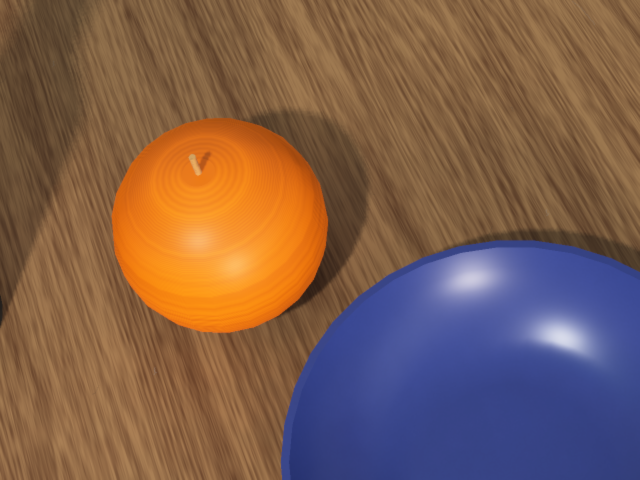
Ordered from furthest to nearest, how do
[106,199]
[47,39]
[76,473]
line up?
1. [47,39]
2. [106,199]
3. [76,473]

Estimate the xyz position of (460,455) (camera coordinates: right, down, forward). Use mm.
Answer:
(52, 80, 426)

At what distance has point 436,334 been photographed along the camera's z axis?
44.2 cm

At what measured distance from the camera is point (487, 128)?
1.640ft

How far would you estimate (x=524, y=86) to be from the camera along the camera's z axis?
508 mm

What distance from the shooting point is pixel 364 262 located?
18.72 inches

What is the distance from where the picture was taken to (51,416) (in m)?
0.46

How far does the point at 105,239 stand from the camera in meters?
0.50

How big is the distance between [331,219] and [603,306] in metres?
0.12

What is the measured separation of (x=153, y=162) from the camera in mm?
424

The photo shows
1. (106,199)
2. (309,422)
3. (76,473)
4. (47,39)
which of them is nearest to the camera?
(309,422)

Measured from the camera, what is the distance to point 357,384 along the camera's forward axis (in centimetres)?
43.2

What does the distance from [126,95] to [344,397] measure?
7.63 inches

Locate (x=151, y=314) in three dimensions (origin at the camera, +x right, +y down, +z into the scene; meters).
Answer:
(-0.070, 0.031, 0.477)

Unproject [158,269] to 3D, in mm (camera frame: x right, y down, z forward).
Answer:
(-59, 11, 415)

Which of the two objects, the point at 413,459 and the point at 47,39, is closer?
the point at 413,459

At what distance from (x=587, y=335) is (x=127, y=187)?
0.18 metres

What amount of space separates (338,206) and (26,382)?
0.490 feet

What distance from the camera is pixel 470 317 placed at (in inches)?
17.43

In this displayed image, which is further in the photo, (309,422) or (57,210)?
(57,210)

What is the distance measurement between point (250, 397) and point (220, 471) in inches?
1.25

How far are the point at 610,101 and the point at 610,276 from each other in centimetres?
10.5
